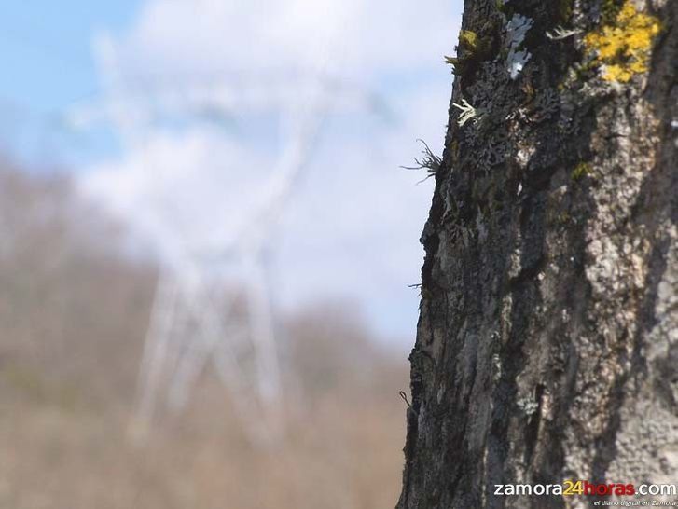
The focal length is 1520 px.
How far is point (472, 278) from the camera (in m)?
0.894
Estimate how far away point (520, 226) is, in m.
0.864
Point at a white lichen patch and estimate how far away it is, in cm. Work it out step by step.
Pixel: (516, 44)
Edges: (514, 78), (519, 14)
Size in pixels = √((519 - 514)² + (78 - 14)²) = 64 px
Actual size ≈ 3.8 cm
Distance = focal length · actual size / size in pixels = 1520 · 3.8 / 64 = 90.2 cm
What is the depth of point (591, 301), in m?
0.826
